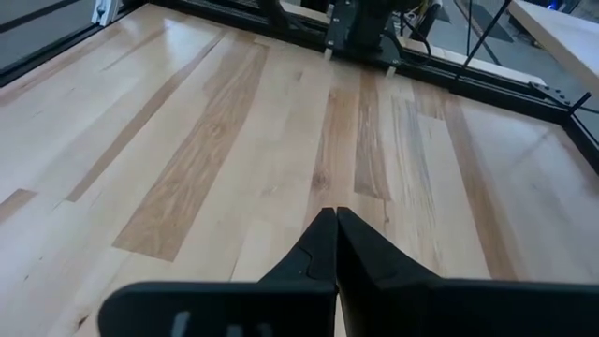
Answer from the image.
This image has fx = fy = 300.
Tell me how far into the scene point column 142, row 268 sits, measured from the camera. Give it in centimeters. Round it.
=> 21 cm
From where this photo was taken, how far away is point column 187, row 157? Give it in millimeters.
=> 290 mm
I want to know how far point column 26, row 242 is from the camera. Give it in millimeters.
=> 208 mm
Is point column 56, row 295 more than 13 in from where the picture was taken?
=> no
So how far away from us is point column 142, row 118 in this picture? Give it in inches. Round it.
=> 12 in
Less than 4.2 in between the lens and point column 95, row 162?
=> no
